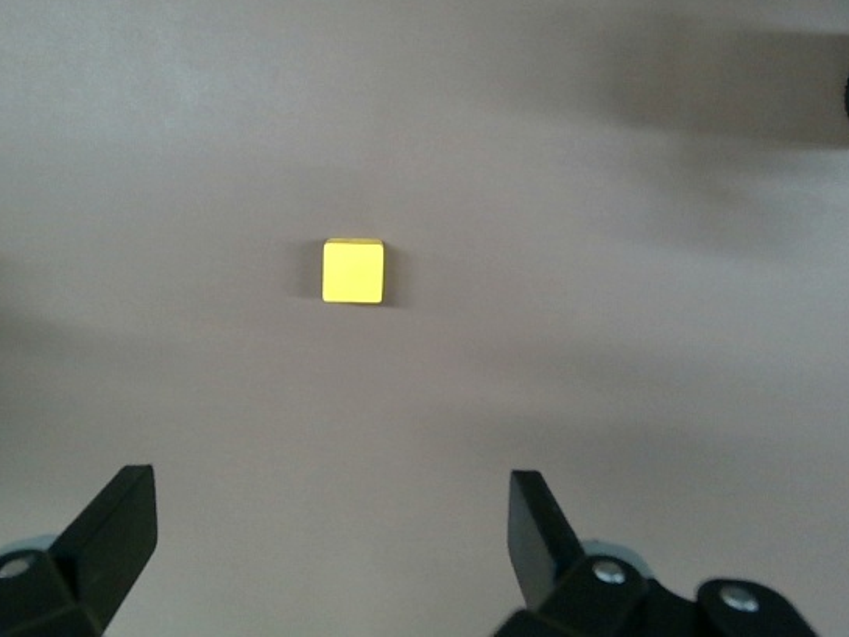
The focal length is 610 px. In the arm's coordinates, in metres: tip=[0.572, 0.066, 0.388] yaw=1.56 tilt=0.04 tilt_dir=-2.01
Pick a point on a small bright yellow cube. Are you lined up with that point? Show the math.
Small bright yellow cube: at (354, 262)
Going straight down, the gripper lands at: (376, 297)
Gap right in the picture: about -0.017 m
Gap up in the picture: about 0.030 m
Picture right, in the arm's axes = (cos(yaw), sin(yaw)) = (cos(1.56), sin(1.56)) = (0.011, 1.000)
Picture up, in the arm's axes = (-sin(yaw), cos(yaw)) = (-1.000, 0.011)
Move = gap right * picture right + gap up * picture up = -0.017 * (0.011, 1.000) + 0.030 * (-1.000, 0.011) = (-0.030, -0.017) m
New position = tip + move = (0.572, 0.066) + (-0.030, -0.017) = (0.542, 0.049) m
Distance to move = sqrt((-0.030)^2 + (-0.017)^2) = 0.034 m
Lined up (within 0.02 m)? 0.034 >= 0.02, so no
